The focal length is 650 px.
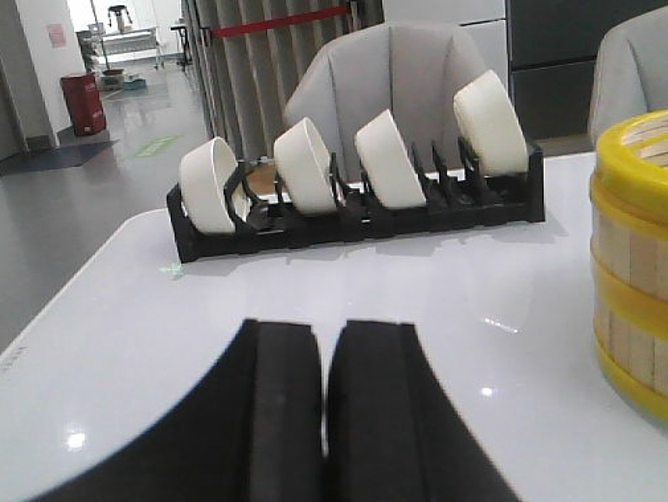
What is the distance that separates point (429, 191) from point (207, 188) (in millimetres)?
252

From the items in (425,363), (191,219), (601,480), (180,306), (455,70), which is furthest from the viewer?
(455,70)

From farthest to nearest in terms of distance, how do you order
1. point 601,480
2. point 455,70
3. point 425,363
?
point 455,70, point 601,480, point 425,363

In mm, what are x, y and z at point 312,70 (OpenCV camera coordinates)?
(-51, -435, 1550)

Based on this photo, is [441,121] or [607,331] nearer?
[607,331]

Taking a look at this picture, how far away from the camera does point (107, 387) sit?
0.51 m

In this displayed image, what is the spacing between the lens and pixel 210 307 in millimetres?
611

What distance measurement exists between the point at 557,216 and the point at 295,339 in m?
0.65

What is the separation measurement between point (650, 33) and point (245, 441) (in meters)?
1.14

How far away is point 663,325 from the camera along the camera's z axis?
1.200 ft

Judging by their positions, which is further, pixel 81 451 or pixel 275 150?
pixel 275 150

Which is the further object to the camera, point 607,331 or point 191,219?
point 191,219

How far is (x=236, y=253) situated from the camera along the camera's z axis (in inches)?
28.35

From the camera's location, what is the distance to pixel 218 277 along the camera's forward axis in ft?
2.22

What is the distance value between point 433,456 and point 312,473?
1.5 cm

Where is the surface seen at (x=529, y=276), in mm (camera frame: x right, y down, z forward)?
(174, 22, 583)

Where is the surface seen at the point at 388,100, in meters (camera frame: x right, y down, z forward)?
(0.133, -0.369, 1.575)

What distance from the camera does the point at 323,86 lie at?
1.53m

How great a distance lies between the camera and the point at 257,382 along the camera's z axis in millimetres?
94

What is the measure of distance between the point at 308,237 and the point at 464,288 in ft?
0.66

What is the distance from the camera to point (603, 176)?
39.6cm

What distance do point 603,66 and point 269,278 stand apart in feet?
2.28

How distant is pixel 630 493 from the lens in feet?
1.12
